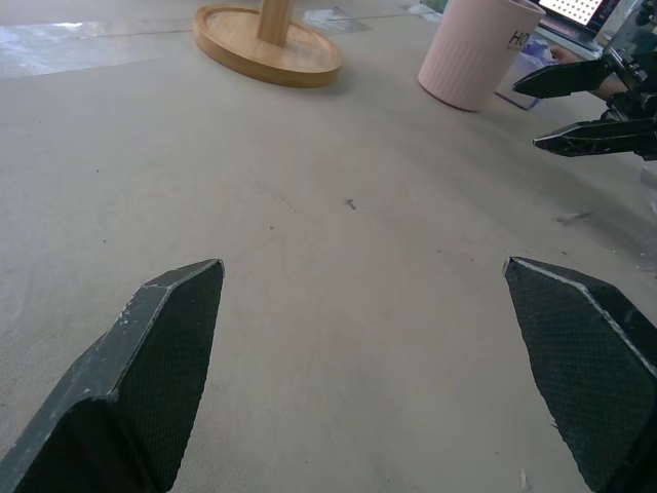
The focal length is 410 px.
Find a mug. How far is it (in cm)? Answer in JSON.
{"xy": [474, 50], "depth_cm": 36.0}
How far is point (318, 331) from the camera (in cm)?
16.5
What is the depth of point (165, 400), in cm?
6.7
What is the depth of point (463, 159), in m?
0.321
